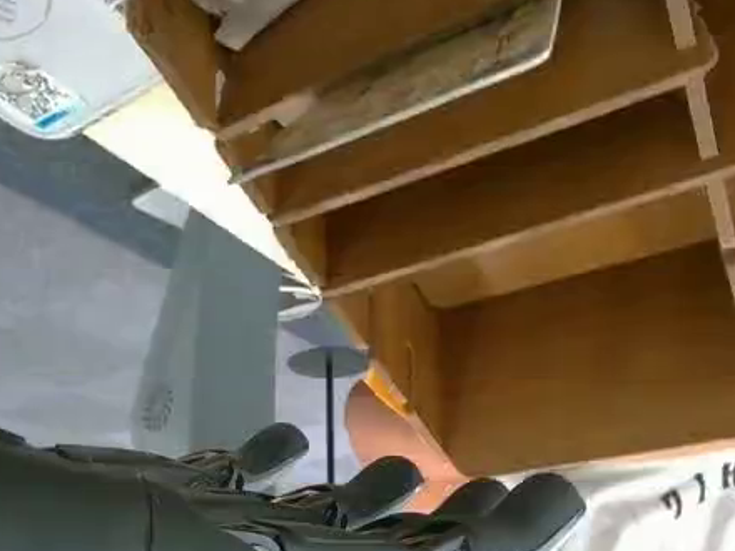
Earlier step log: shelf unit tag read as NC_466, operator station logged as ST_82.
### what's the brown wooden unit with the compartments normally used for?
It's normally used for storing or displaying things on its shelves.

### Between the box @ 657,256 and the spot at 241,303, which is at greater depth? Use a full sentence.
Depth comparison of the box @ 657,256 and the spot at 241,303: the farther is the spot at 241,303.

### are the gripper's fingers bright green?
No, they're dark.

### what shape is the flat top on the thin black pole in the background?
It looks round, like a flat disc.

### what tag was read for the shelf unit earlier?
The shelf unit tag was NC_466.

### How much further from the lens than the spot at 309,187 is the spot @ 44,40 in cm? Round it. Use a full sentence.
Along the optical axis, the spot @ 44,40 lies beyond the spot at 309,187 by 3 centimeters.

